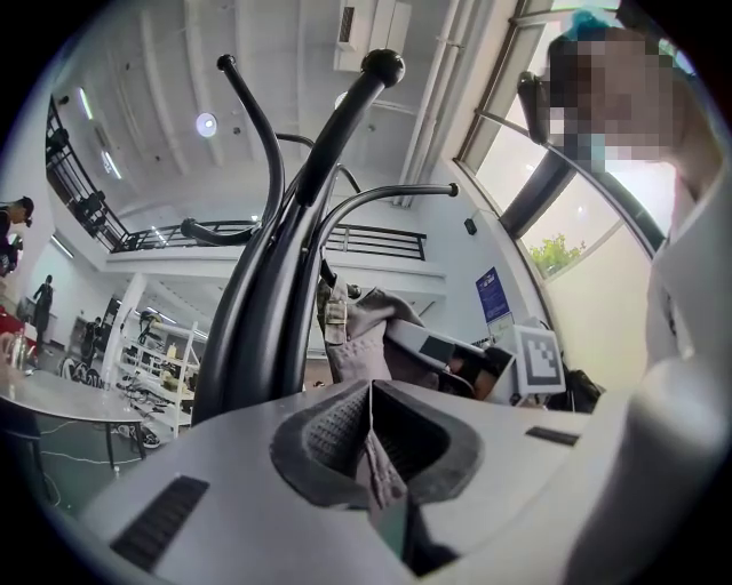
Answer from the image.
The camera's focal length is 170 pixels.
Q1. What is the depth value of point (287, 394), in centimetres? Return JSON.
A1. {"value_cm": 8.2}

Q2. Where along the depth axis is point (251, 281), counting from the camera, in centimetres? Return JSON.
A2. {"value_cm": 9.5}

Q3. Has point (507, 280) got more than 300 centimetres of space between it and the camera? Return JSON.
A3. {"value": false}

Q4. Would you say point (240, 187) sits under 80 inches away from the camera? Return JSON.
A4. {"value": false}

